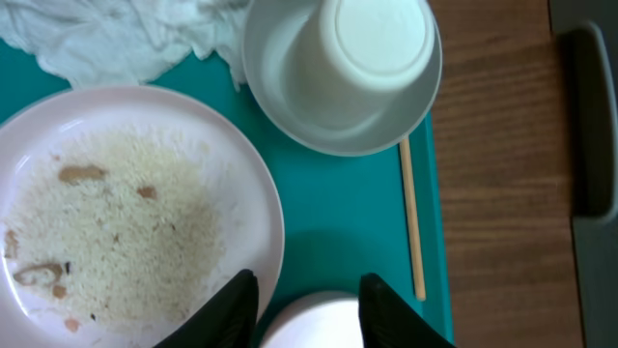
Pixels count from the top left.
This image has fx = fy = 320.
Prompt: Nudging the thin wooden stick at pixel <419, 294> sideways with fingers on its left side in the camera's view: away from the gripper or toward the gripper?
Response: away from the gripper

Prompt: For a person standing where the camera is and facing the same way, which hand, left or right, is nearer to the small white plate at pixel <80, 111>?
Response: left

